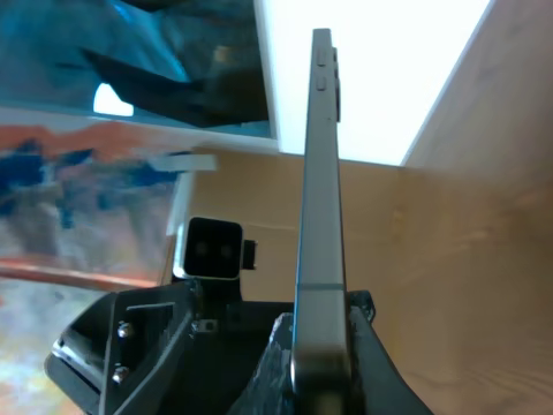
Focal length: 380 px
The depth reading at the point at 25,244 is 864 millimetres.
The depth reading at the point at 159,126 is 986 millimetres.
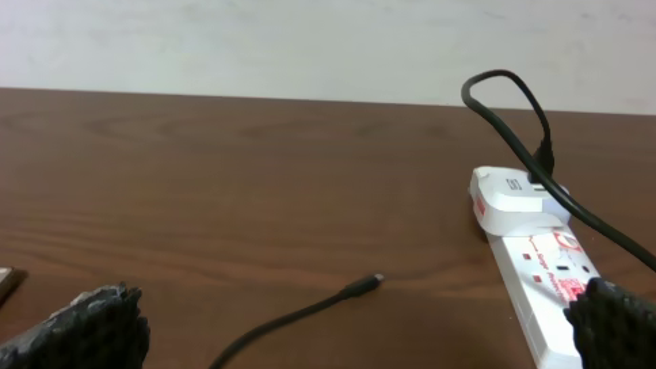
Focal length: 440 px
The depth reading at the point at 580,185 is 426 millimetres.
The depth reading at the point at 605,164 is 459 millimetres.
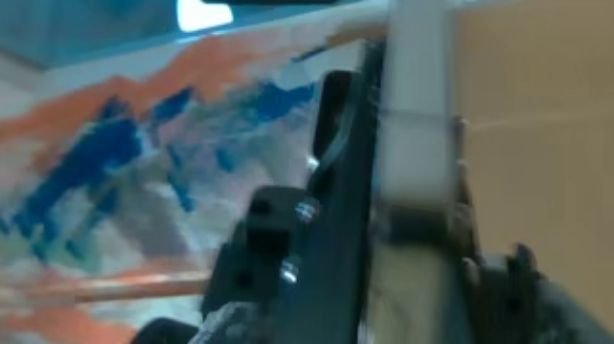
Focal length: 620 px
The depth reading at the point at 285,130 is 903 millimetres.
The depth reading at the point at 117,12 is 1163 millimetres.
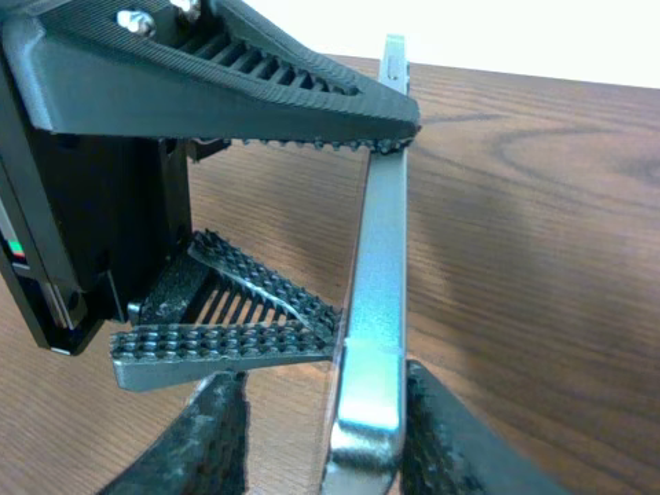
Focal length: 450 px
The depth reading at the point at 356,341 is 62 millimetres.
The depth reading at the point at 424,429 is 70 millimetres.
